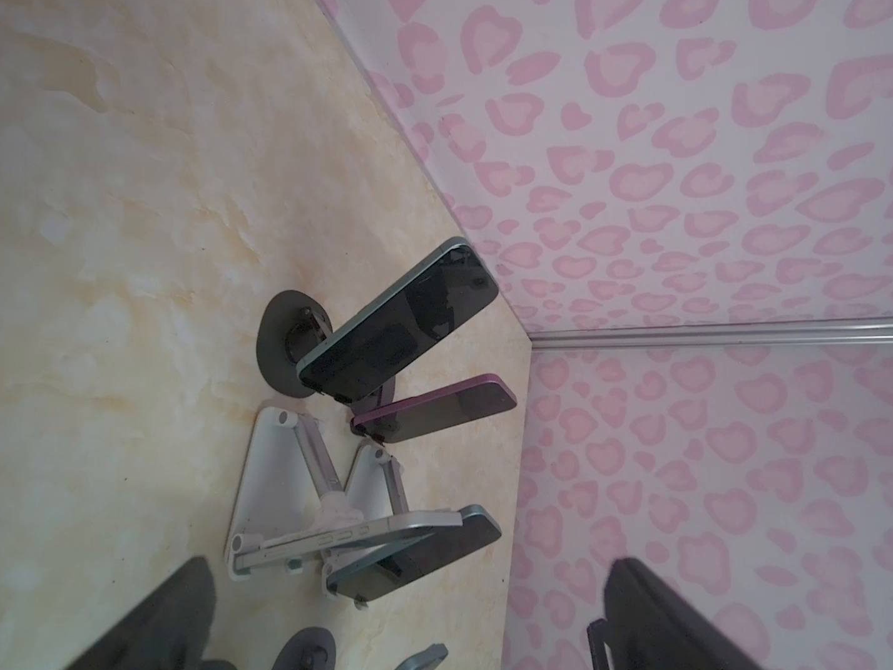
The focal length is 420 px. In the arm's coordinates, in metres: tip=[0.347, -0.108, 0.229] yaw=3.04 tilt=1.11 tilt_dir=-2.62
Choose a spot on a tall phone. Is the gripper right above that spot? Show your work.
Tall phone: pixel (447, 288)
Where the gripper would land: (23, 474)
Offset right in the image ≈ 0.166 m
Offset up in the image ≈ 0.099 m
Image right, in the arm's axes = (cos(yaw), sin(yaw)) = (cos(3.04), sin(3.04)) = (-0.995, 0.101)
Image up, in the arm's axes = (-sin(yaw), cos(yaw)) = (-0.101, -0.995)
Move = offset right · image right + offset up · image up = 0.166 · (-0.995, 0.101) + 0.099 · (-0.101, -0.995) = (-0.175, -0.082) m
New position = tip + move = (0.347, -0.108) + (-0.175, -0.082) = (0.172, -0.190) m
Length of the move = √((-0.175)² + (-0.082)²) = 0.193 m
Lined up (within 0.02 m)? 0.193 ≥ 0.02, so no
